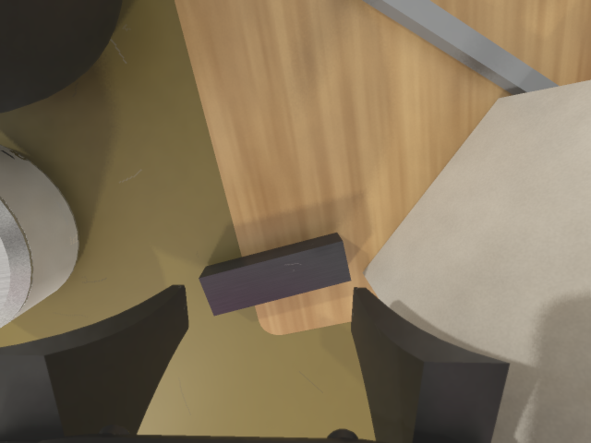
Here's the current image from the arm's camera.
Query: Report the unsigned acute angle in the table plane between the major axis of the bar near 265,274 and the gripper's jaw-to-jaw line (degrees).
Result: 15°
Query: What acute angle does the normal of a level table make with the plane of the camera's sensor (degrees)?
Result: 73°
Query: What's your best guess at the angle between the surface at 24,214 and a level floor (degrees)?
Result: 90°
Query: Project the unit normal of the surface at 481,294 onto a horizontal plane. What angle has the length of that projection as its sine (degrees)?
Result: 90°
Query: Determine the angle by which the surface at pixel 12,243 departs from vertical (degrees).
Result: 45°
